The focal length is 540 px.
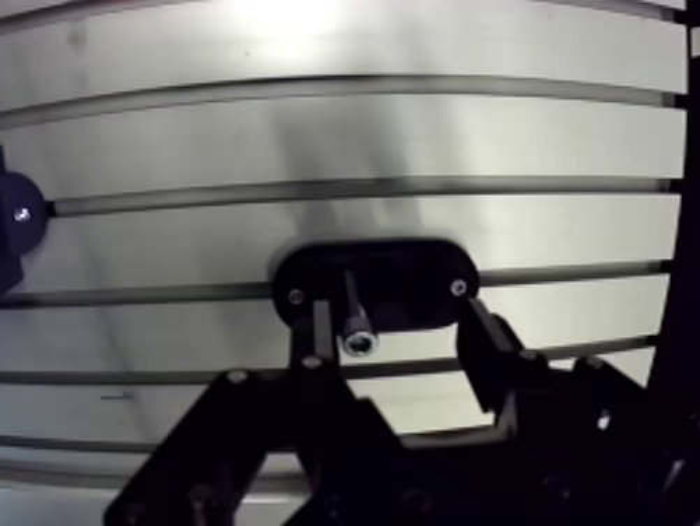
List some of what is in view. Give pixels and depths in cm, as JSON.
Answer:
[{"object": "black oval holder", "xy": [414, 273], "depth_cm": 26.5}, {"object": "small steel bolt", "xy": [354, 329], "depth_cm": 22.4}, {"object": "slotted table", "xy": [274, 141], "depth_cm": 24.6}]

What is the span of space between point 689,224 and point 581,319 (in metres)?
0.103

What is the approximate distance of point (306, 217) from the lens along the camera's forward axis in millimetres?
259

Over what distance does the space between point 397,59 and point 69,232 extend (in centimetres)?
18.5

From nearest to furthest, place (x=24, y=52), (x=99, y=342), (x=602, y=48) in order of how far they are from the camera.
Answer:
(x=24, y=52) → (x=602, y=48) → (x=99, y=342)

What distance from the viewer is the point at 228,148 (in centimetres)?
24.4

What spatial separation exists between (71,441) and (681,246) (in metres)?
0.410

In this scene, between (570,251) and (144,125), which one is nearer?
(144,125)

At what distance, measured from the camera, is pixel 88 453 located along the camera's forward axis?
0.294 metres

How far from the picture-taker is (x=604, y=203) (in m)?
0.273

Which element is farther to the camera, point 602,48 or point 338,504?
point 602,48

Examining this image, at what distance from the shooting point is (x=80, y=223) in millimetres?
247

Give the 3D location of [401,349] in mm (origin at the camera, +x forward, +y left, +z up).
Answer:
(287, -28, -46)

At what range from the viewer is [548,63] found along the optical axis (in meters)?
0.246

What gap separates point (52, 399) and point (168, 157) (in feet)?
0.540

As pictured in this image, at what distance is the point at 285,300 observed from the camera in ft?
0.853

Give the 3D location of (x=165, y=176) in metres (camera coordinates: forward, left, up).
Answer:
(0.245, 0.088, 0.042)

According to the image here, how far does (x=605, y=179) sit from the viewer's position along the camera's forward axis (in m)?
0.276
